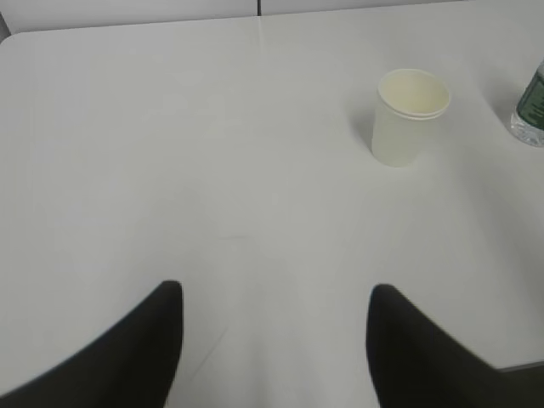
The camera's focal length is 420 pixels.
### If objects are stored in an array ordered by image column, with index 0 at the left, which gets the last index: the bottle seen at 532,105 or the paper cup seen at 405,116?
the bottle

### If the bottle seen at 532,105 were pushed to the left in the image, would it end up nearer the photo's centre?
yes

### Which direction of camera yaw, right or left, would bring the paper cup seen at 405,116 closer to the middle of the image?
right

